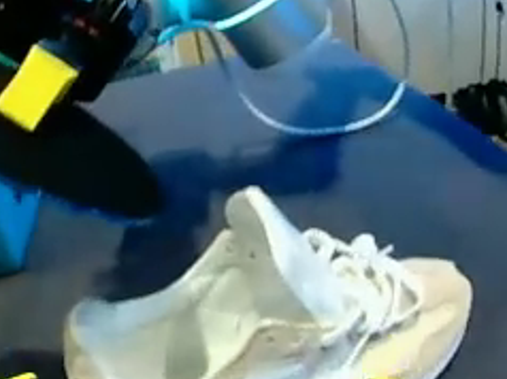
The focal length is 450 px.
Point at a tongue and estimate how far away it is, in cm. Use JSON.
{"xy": [290, 275], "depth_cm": 20.9}
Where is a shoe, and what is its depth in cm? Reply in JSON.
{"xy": [263, 345], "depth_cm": 22.2}
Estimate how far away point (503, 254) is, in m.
0.367
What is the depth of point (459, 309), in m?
0.270
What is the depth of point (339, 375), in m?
0.251
